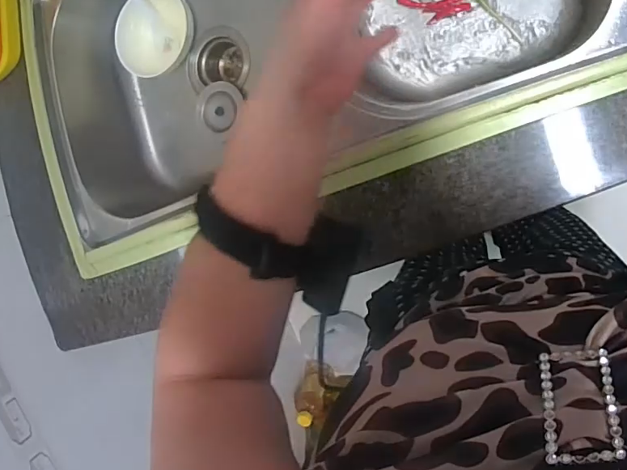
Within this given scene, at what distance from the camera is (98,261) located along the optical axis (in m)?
0.61

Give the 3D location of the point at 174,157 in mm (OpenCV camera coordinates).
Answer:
(-217, -106, 737)

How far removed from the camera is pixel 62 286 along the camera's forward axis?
0.66m

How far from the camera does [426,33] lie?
566mm

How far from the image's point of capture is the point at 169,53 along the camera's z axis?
0.69m

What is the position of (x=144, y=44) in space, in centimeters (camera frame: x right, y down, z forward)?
(-27.4, -26.5, 69.1)

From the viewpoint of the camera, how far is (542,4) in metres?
0.50

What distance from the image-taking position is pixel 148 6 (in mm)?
671

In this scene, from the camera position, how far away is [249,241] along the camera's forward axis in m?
0.31

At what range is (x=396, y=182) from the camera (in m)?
0.47

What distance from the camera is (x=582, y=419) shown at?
6.93 inches
